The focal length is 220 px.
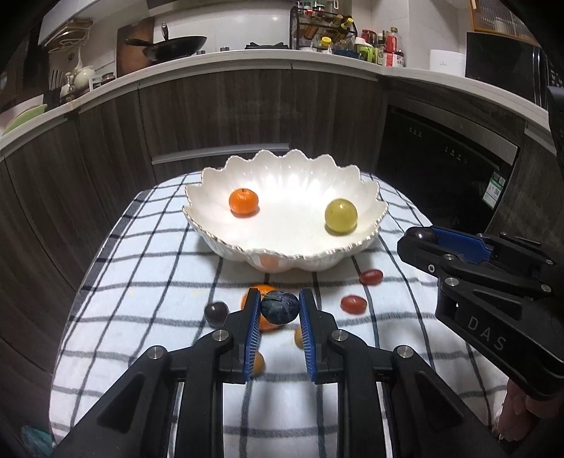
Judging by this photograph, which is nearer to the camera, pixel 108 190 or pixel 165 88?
pixel 165 88

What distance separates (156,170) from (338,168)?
78.4 centimetres

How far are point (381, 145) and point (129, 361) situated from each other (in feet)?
3.357

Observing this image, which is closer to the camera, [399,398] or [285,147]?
[399,398]

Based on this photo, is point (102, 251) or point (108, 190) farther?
point (108, 190)

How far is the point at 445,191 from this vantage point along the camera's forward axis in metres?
0.495

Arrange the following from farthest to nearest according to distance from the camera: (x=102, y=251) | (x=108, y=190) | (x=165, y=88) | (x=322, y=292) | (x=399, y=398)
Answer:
(x=108, y=190) → (x=165, y=88) → (x=102, y=251) → (x=322, y=292) → (x=399, y=398)

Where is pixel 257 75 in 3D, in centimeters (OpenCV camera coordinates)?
(-7.9, -58.7, 61.0)

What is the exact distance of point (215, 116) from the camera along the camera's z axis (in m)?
0.694

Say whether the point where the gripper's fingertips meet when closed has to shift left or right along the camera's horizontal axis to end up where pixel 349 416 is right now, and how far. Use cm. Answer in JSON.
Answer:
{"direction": "right", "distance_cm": 1.8}

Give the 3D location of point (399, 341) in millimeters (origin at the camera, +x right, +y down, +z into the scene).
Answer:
(126, 107, 184)

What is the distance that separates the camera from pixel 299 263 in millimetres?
207

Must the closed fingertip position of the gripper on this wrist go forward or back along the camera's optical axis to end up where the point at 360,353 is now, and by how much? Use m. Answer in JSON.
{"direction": "back", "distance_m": 0.067}

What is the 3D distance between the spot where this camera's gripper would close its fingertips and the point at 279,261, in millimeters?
70

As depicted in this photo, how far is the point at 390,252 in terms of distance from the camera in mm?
284

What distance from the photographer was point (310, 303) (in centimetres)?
10.2

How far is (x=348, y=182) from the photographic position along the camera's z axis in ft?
1.147

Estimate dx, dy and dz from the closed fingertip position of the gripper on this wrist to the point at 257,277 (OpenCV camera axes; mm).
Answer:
(-26, 10, 125)

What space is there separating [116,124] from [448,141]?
46.72 inches

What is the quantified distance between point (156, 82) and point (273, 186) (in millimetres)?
677

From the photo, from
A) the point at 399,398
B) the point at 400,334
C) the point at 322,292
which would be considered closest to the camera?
the point at 399,398

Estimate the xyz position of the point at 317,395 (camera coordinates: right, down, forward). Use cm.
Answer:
(3.2, 13.4, 15.0)

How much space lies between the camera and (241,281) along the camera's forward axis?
9.87 inches

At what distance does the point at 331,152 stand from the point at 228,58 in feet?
1.852

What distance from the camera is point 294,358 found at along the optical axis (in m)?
0.180

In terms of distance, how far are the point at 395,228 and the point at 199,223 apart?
299 mm

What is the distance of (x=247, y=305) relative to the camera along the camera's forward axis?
0.335 feet
